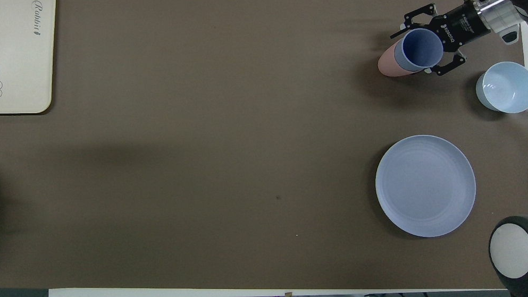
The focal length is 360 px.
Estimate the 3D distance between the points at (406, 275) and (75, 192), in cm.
77.0
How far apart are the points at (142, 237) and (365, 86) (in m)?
0.62
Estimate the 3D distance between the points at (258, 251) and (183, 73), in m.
0.44
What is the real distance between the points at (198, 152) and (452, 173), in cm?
58.6
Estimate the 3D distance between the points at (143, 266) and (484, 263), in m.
0.77
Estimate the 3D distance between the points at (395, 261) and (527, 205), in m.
0.33
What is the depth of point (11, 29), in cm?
87.6
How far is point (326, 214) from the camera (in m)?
0.83
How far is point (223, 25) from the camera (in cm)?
88.4
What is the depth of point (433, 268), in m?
0.81
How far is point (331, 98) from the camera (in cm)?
86.2
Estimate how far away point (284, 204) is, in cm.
83.5
